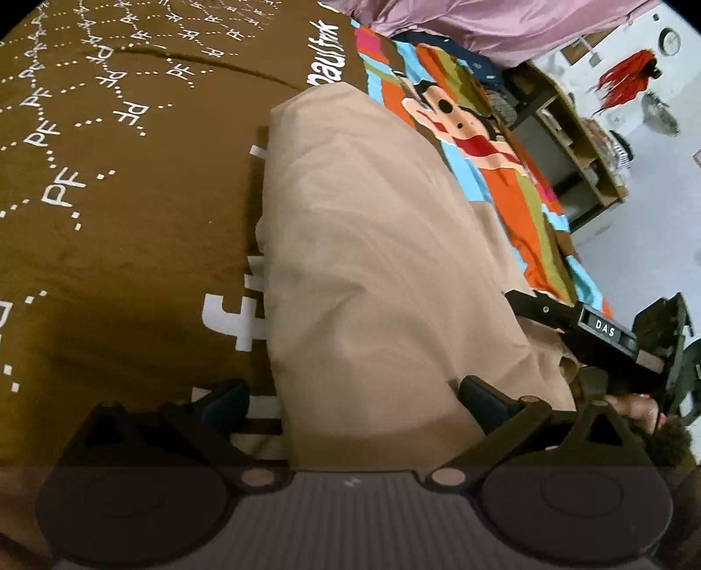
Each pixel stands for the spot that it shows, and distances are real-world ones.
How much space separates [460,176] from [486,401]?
445 mm

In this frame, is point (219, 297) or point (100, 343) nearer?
point (100, 343)

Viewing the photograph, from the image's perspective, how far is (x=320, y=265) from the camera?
13.7cm

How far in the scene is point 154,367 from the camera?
0.407 ft

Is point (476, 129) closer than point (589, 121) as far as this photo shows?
Yes

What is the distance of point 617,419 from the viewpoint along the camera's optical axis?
0.069 m

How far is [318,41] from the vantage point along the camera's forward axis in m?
0.456

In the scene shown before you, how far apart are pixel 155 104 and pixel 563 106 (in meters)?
1.463

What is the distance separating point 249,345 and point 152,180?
12.3 centimetres

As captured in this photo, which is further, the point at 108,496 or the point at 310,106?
the point at 310,106

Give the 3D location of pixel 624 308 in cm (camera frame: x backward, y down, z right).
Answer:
(-138.4, 2.1, 154.5)

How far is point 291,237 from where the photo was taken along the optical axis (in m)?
0.147

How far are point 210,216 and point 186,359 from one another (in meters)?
0.090

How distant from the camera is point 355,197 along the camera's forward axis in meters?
0.159

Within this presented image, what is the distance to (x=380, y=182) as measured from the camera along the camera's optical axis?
0.568 ft

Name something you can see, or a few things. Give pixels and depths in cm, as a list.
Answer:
- beige garment (377, 263): 14.2 cm
- brown bedspread (123, 246): 13.8 cm

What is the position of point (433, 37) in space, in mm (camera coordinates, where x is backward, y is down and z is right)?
(-891, -1007, 296)

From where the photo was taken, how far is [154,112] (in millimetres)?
188
